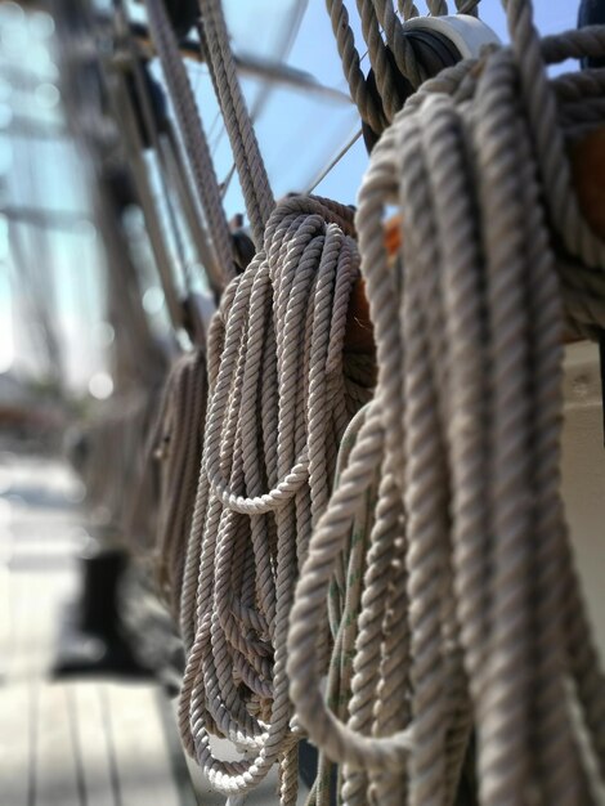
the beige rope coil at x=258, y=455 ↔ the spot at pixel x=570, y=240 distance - 53.5 centimetres
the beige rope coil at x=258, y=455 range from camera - 144.9 centimetres
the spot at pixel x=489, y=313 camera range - 101.0 centimetres
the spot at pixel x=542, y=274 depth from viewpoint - 100.9 centimetres
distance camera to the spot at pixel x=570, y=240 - 105.5 centimetres
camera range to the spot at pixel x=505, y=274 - 100.2 centimetres
